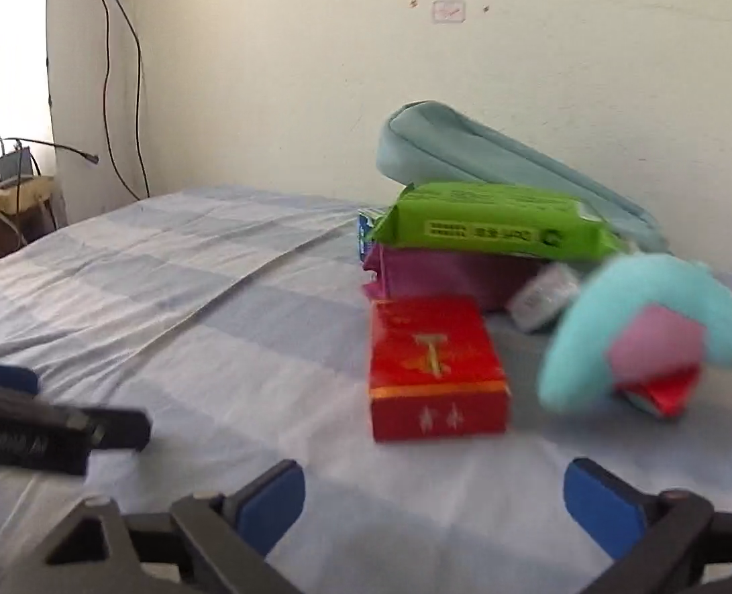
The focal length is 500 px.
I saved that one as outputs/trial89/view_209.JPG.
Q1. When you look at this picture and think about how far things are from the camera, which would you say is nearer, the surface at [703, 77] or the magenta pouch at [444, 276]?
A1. the magenta pouch at [444, 276]

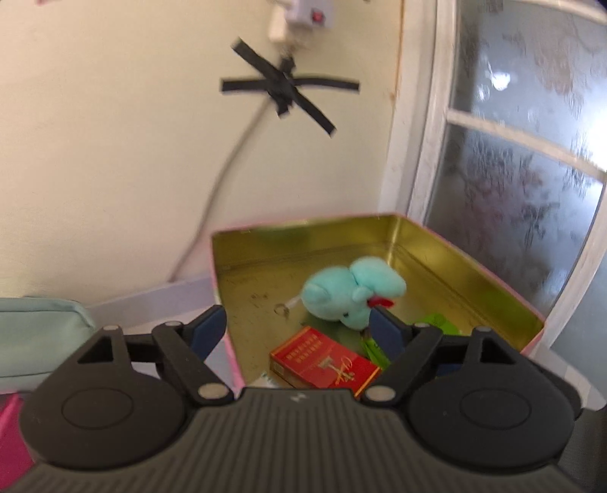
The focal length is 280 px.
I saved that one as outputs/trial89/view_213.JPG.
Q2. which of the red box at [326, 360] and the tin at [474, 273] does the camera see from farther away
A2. the tin

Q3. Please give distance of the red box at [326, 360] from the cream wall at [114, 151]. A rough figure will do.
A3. roughly 0.30 m

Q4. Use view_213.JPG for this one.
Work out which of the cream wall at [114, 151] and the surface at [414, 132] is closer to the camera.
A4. the cream wall at [114, 151]

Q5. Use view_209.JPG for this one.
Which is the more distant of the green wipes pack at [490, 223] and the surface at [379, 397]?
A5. the green wipes pack at [490, 223]

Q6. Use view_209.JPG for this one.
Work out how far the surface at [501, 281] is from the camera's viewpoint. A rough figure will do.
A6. roughly 0.26 m

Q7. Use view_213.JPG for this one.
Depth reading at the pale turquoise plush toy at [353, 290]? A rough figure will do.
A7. roughly 0.27 m

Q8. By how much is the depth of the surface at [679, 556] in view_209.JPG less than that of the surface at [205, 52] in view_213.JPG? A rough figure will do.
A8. 0.20 m

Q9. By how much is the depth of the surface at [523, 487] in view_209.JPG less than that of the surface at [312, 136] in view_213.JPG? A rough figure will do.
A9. 0.24 m

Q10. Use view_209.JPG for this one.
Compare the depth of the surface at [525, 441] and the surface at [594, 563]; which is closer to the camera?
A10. the surface at [594, 563]

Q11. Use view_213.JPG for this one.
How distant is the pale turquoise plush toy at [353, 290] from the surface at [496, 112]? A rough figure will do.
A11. roughly 0.39 m

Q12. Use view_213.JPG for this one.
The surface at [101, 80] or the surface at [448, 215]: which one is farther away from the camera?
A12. the surface at [448, 215]

